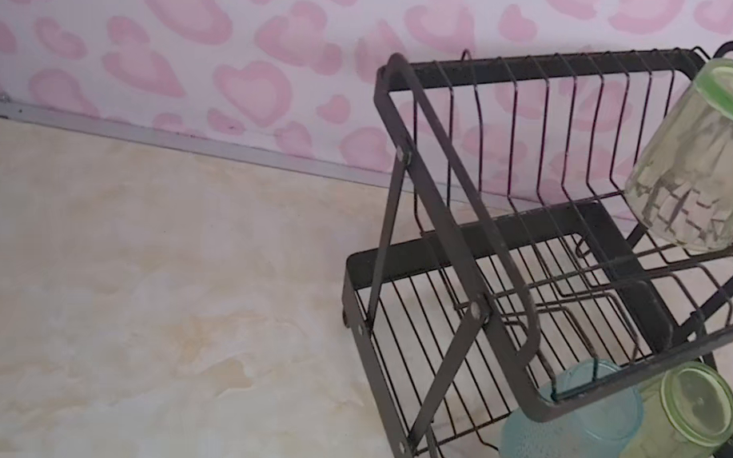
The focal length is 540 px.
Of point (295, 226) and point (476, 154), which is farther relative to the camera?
point (476, 154)

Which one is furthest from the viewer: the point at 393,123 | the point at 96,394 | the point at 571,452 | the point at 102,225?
the point at 102,225

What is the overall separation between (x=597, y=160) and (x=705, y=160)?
301mm

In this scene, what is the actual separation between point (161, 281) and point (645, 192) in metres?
0.41

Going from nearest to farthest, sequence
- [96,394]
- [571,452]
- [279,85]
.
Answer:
[571,452], [96,394], [279,85]

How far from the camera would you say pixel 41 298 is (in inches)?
19.52

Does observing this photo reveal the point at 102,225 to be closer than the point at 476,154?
Yes

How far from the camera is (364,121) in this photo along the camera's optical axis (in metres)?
0.60

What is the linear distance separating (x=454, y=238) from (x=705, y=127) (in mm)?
171

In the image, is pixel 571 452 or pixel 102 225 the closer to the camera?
pixel 571 452

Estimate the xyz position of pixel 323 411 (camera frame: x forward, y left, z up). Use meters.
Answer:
(0.454, 0.033, -0.143)

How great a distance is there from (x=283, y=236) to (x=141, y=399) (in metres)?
0.18

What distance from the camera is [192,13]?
536mm

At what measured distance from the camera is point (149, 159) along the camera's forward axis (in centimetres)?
59.3

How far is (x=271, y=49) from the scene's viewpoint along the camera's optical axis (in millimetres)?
550

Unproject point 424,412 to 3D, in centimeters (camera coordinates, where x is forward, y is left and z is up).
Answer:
(33.8, -3.8, -11.1)

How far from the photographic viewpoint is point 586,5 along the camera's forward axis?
1.534 ft

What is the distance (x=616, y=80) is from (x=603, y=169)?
0.370 ft

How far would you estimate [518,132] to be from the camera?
1.882ft

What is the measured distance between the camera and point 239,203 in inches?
22.51

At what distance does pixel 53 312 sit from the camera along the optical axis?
489mm

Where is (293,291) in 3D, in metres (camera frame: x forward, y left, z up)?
(0.518, 0.062, -0.056)

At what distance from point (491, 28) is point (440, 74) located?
199 millimetres
